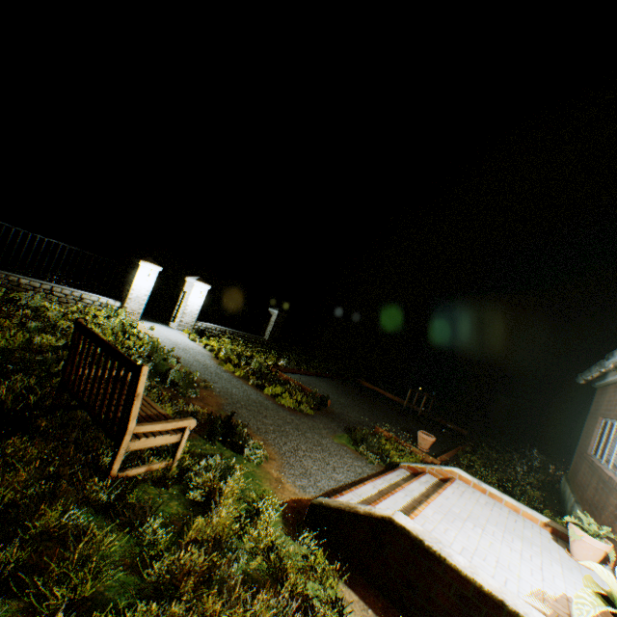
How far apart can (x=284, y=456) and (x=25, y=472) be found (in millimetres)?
3681

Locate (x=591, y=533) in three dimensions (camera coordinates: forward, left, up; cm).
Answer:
(452, -415, -330)

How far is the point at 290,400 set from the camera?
8.77 m

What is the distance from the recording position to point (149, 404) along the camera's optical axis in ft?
14.2

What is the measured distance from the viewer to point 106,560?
2.57 metres

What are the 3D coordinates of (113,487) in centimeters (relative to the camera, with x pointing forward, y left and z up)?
(318, 201, -185)

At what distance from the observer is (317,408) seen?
9.41 m

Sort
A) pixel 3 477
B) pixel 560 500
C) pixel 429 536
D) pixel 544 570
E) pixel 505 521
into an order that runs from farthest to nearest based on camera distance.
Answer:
1. pixel 560 500
2. pixel 505 521
3. pixel 544 570
4. pixel 429 536
5. pixel 3 477

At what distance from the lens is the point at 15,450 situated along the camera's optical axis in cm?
322

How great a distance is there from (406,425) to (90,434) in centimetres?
1001

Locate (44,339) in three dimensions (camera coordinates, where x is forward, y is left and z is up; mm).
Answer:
(6391, 5462, -649)

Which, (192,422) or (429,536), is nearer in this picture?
(429,536)

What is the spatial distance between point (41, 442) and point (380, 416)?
31.6ft

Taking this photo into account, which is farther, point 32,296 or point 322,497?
point 32,296

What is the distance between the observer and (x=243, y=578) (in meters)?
2.79

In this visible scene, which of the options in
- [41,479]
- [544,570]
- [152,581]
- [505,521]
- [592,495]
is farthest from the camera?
[592,495]

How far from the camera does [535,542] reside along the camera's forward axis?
4574mm

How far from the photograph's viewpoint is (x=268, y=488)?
444cm

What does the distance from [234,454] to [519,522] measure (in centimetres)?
482

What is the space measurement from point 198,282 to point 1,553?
12.0 m

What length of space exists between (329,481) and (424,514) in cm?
170

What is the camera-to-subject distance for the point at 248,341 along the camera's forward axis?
15.5 m

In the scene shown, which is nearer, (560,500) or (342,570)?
(342,570)
